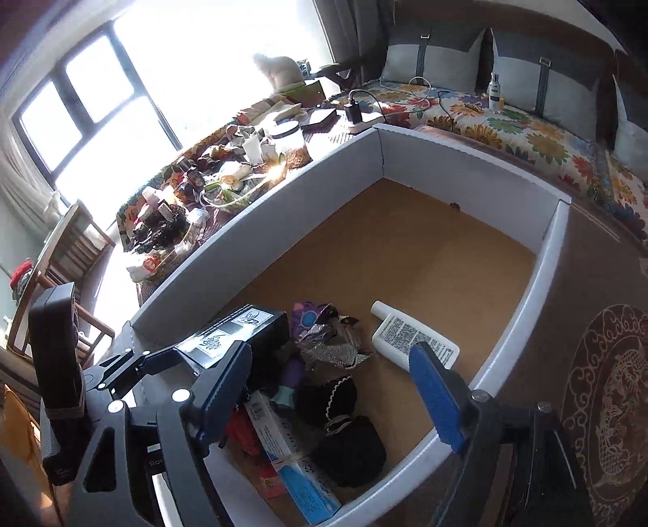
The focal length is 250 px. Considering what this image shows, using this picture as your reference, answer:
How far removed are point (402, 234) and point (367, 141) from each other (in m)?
0.159

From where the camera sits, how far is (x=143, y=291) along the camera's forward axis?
1.797 ft

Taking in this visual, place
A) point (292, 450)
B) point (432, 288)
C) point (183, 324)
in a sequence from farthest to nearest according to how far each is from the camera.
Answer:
point (183, 324) → point (432, 288) → point (292, 450)

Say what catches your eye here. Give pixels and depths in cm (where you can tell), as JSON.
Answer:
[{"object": "toothpaste box", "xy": [292, 454], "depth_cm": 17.3}, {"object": "white bottle", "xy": [413, 337]}, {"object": "black fabric", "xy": [348, 454], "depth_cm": 17.6}, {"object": "patterned brown mat", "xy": [608, 385]}, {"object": "floral cover", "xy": [506, 130], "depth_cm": 56.1}]

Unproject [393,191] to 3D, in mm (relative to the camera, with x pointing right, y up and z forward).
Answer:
(106, 143, 383)

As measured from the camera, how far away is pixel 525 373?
0.190m

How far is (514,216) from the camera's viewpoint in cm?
25.1

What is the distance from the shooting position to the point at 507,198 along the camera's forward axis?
0.244m

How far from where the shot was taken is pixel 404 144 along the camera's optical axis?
32.3cm

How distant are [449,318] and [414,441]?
135 mm

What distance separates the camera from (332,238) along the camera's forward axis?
356 mm

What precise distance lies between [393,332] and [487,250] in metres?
0.173

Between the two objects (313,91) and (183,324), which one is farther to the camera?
(313,91)

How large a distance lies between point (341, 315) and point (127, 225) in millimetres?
1069

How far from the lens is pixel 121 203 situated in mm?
796

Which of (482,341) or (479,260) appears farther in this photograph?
(479,260)

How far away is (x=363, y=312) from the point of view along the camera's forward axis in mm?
280

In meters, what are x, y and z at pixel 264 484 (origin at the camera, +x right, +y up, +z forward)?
(-0.064, -0.207, 0.181)
